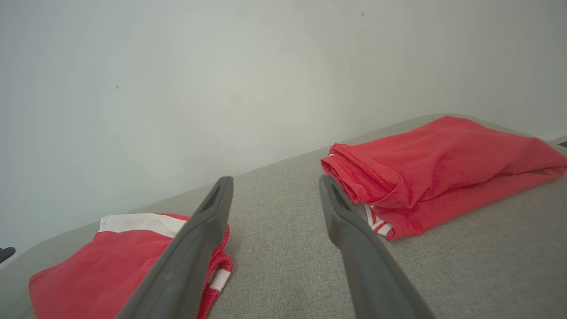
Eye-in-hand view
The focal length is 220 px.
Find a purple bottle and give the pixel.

I can't answer that: there isn't a purple bottle in the photo.

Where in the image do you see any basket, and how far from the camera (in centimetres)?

I don't see the basket anywhere in the frame.

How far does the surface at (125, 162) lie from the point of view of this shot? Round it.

It's roughly 58 cm from the lens.

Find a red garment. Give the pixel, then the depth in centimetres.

(443, 168), 21 cm

